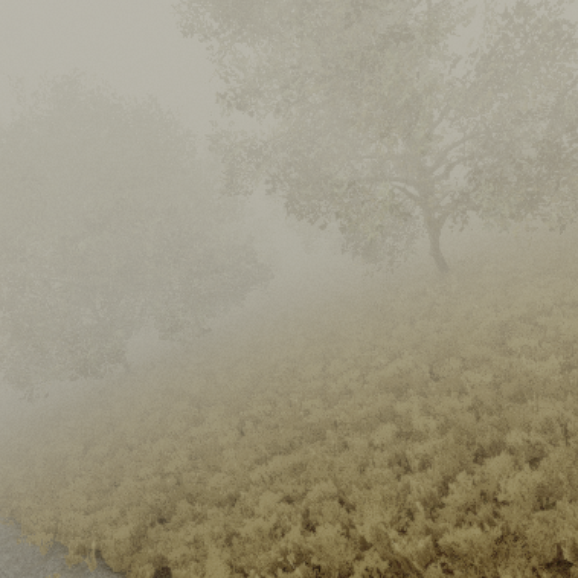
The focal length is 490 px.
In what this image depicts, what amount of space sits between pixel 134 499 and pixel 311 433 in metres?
4.29

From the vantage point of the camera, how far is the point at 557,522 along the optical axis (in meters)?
5.35

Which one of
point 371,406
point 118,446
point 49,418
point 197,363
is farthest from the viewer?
point 49,418

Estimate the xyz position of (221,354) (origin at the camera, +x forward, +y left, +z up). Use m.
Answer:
(24.19, 3.44, -3.45)

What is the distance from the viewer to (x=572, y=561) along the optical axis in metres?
4.78

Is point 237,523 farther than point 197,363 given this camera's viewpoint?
No

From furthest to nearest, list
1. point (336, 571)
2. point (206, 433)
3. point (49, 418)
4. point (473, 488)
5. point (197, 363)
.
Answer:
point (49, 418), point (197, 363), point (206, 433), point (473, 488), point (336, 571)

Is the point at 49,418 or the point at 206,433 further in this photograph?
the point at 49,418

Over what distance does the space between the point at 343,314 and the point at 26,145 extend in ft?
64.7

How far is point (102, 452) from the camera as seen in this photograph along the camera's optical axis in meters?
15.3

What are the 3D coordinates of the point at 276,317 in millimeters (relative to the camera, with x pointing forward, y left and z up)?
(28217, 781, -1871)

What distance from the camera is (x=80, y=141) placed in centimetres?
2894

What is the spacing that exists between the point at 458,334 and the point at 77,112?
25353 mm

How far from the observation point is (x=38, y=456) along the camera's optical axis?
18.9m

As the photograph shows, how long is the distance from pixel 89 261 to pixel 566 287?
23.9m

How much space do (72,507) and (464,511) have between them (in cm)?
959

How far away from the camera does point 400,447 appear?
8.50 m

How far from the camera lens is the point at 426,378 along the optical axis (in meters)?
11.0

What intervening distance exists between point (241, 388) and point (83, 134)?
68.5ft

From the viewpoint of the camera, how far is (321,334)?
19351mm

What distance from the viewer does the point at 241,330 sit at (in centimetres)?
3000

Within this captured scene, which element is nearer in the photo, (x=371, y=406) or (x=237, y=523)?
(x=237, y=523)
